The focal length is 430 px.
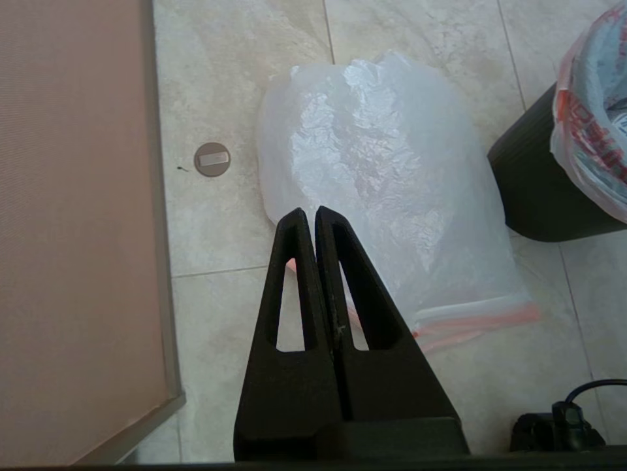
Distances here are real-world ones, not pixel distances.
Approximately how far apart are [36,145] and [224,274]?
35.3 cm

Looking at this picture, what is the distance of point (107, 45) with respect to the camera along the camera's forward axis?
49.3 centimetres

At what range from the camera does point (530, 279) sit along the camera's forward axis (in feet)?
2.257

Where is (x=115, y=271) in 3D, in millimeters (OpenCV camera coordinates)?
(-212, 38, 436)

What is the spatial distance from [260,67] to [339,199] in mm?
341

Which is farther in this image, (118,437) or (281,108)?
(281,108)

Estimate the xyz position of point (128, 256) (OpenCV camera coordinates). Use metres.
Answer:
(-0.217, 0.024, 0.479)

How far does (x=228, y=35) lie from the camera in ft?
2.445

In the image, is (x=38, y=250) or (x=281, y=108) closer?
(x=38, y=250)

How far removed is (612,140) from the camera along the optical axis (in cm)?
42.4

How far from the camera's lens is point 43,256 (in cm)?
32.1

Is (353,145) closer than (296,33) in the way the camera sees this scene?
Yes

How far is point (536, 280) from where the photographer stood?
2.257ft

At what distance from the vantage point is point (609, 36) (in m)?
0.454

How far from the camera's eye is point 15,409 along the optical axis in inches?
10.39

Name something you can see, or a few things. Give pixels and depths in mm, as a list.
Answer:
- new bag (387, 184): 553 mm
- black bin (530, 196): 608 mm

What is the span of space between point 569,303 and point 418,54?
48.0 centimetres

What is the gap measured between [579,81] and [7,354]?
1.787 feet
